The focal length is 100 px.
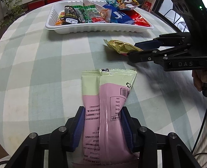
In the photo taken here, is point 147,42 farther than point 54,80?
Yes

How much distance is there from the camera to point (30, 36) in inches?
7.43

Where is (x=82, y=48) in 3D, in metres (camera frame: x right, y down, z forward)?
(-0.041, -0.068, 0.186)

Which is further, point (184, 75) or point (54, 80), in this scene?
point (184, 75)

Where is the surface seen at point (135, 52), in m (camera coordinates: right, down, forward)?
(0.053, -0.053, 0.162)

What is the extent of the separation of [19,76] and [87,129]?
0.480 ft

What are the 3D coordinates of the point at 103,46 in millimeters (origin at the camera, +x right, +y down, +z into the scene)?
(0, -75, 197)

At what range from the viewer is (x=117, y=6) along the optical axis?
0.23 metres

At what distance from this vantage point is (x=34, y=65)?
0.15 m

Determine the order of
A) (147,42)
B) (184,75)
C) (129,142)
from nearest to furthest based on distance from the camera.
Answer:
1. (129,142)
2. (147,42)
3. (184,75)

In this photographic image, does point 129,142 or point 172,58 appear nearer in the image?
point 129,142

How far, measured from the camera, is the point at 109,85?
0.12m

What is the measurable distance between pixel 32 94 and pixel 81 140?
0.319 feet

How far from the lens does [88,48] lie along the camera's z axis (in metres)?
0.19

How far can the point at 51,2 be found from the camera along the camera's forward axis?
138.4 cm

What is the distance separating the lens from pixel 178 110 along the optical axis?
153 millimetres

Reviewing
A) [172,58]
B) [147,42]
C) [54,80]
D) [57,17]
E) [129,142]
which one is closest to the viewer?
[129,142]

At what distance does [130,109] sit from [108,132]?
5.5cm

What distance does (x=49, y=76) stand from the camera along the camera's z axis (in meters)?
0.15

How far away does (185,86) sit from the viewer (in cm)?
18.7

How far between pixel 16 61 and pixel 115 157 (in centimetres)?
23.0

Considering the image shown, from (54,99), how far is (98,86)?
0.06m

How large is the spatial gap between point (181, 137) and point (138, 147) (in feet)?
0.45
